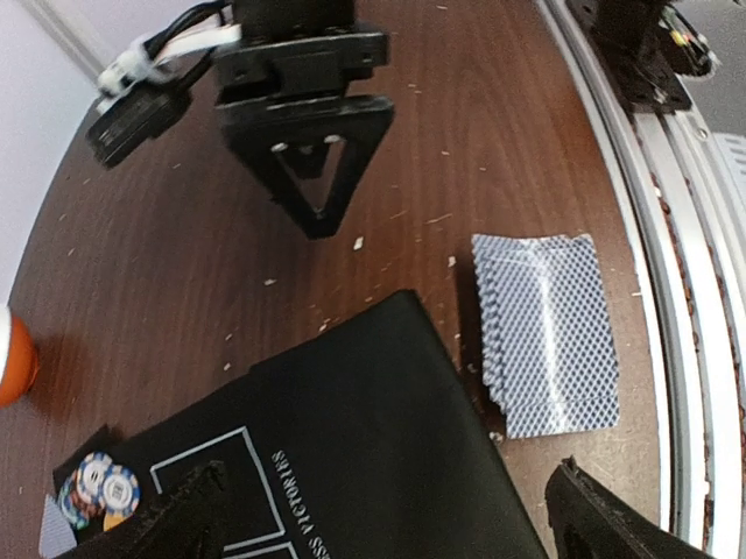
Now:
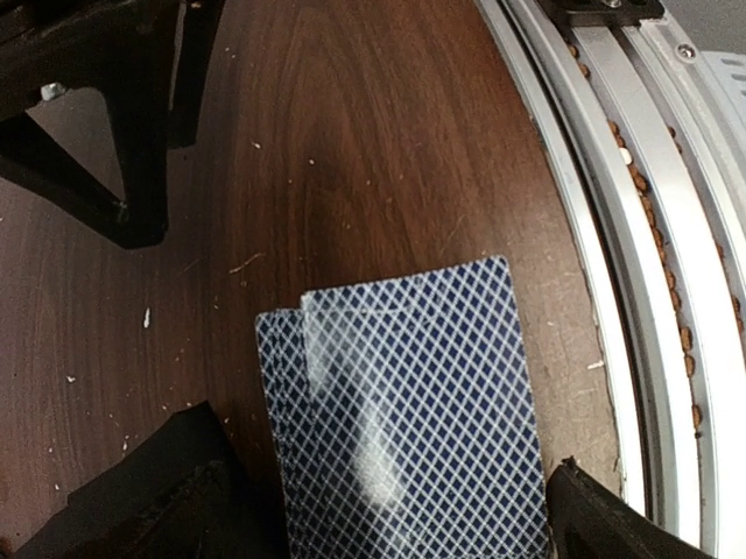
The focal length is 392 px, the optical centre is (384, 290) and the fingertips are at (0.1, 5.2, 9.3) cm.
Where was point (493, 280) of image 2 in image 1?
[587, 247]
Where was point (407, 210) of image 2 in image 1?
[539, 203]
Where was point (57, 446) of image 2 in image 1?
[239, 333]
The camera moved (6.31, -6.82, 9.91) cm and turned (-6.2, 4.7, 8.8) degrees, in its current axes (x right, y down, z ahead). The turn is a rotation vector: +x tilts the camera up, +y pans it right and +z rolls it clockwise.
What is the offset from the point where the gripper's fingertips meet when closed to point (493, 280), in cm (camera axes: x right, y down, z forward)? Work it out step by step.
Match in image 1: (587, 247)
Lens distortion: too large to triangulate
Depth ≈ 11.2 cm
Right of the camera = (x - centre x) * depth / focal length = (493 - 384) * 11.2 / 392 = 3.1 cm
Down from the camera = (y - centre y) * depth / focal length = (280 - 290) * 11.2 / 392 = -0.3 cm
Offset = (right, down, depth) - fingertips = (3.1, -0.3, 11.2) - (0.1, 5.2, 9.3) = (3.0, -5.5, 1.9) cm
Is that point where the fingertips would close? no
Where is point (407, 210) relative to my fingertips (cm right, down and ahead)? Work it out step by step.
Match in image 1: (539, 203)
Lens distortion: too large to triangulate
Depth ≈ 14.4 cm
Right of the camera = (x - centre x) * depth / focal length = (407 - 384) * 14.4 / 392 = 0.8 cm
Down from the camera = (y - centre y) * depth / focal length = (210 - 290) * 14.4 / 392 = -2.9 cm
Offset = (right, down, depth) - fingertips = (0.8, -2.9, 14.4) - (0.1, 5.2, 9.3) = (0.7, -8.1, 5.1) cm
Is that point where the fingertips would close? no
